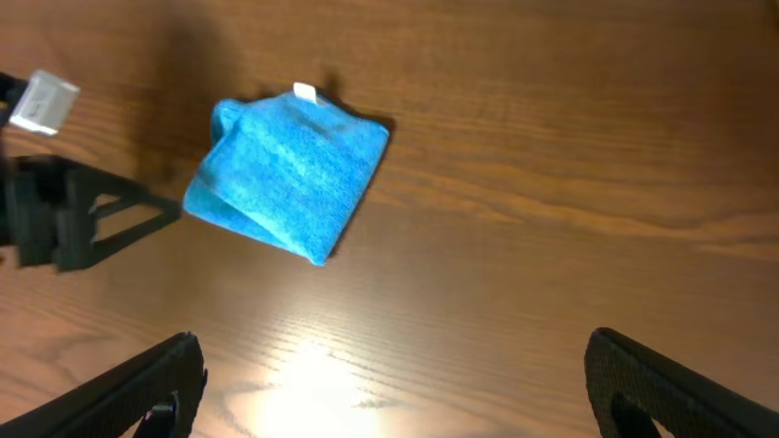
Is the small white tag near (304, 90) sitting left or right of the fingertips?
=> left
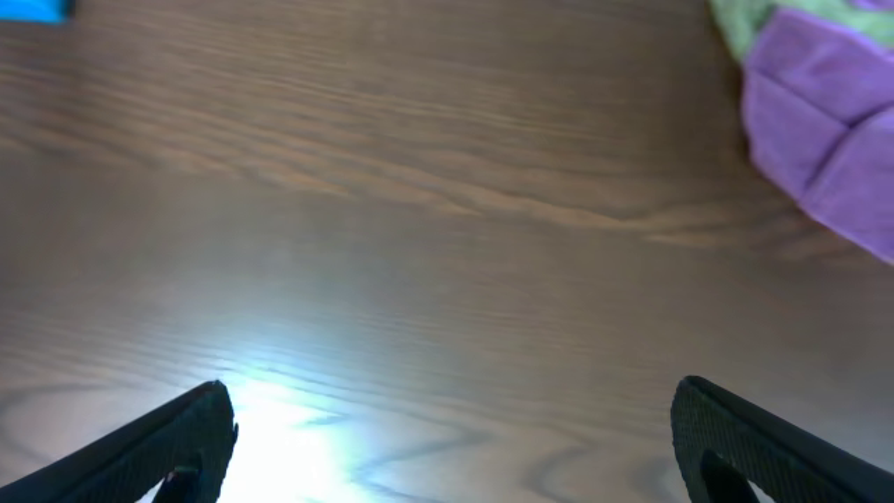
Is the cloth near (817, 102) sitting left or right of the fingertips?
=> right
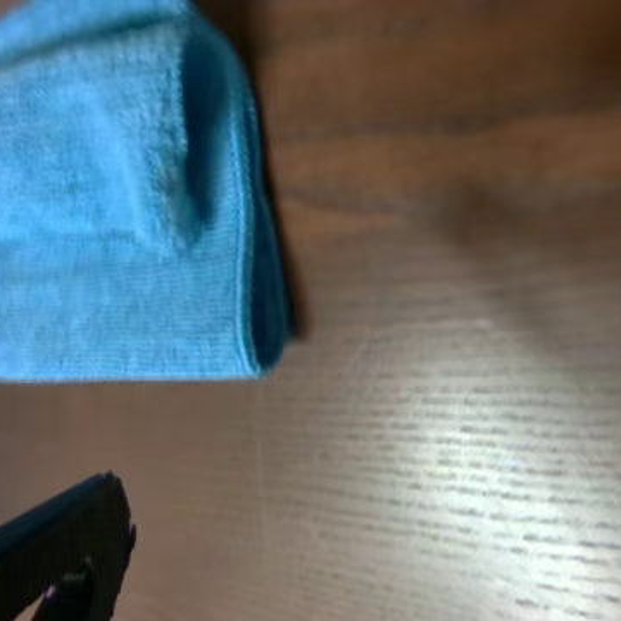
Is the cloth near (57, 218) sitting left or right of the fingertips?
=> left
